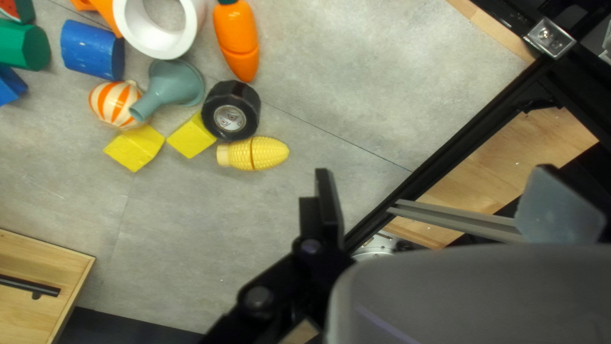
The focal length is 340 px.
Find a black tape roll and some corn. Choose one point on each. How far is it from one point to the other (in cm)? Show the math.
Black tape roll: at (230, 111), depth ≈ 32.9 cm
Corn: at (253, 154), depth ≈ 36.2 cm
Gap in the image plane ≈ 4.3 cm
Depth gap = 36.2 - 32.9 = 3.3 cm
Straight-line distance = sqrt(gap in the image plane^2 + depth gap^2) = sqrt(4.3^2 + 3.3^2) = 5.4 cm
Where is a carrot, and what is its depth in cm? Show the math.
Position in the image: (238, 41)
Edge pixels: (218, 45), (258, 37)
Apparent size = sqrt((258 - 218)^2 + (45 - 37)^2) = 41 px
Actual size ≈ 3.3 cm
Distance from the camera = focal length * actual size / apparent size = 340 * 3.3 / 41 = 27.4 cm
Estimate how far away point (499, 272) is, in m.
0.076
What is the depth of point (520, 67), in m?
0.322
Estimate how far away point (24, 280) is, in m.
0.475
